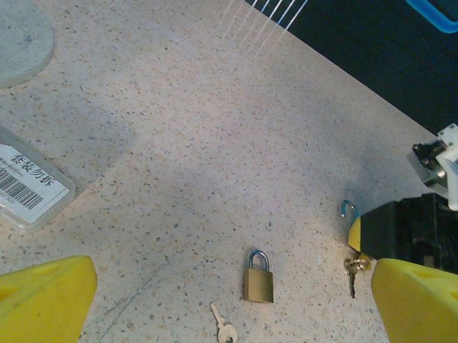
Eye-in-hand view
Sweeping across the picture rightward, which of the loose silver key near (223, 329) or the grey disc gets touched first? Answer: the grey disc
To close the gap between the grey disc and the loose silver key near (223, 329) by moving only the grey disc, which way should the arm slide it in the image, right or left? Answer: right
